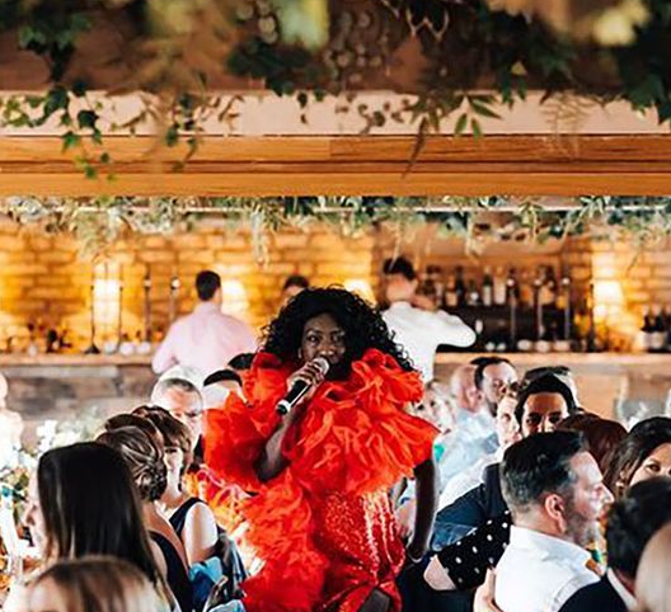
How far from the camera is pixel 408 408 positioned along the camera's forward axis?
637 cm

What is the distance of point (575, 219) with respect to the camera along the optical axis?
1055 centimetres

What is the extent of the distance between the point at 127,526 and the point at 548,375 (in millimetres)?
3442

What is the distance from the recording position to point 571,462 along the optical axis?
469 cm

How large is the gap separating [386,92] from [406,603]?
2.03 meters

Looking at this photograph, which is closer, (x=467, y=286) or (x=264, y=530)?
(x=264, y=530)

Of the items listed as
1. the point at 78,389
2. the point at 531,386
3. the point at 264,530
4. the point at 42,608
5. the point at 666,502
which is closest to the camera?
the point at 42,608

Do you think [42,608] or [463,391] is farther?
[463,391]

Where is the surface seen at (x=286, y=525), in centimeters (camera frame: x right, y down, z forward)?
(-15, 68, 593)

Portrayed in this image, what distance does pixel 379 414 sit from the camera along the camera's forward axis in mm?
6096

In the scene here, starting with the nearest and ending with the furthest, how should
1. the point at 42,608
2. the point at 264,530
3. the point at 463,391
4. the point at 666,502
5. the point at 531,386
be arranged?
1. the point at 42,608
2. the point at 666,502
3. the point at 264,530
4. the point at 531,386
5. the point at 463,391

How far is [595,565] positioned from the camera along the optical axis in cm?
500

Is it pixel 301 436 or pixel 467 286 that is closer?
pixel 301 436

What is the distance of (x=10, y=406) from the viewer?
47.0 feet

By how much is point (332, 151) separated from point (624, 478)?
159 cm

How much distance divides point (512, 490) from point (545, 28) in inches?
44.6

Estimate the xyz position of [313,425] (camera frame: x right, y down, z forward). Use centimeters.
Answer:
(-7, 38, 601)

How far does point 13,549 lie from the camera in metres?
6.24

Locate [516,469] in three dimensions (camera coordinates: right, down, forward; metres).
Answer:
(0.45, 0.40, 4.72)

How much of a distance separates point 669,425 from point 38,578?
2.70 meters

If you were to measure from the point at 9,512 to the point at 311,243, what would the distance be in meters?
8.95

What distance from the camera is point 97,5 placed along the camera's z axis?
14.8 feet

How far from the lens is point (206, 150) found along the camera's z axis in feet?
21.4
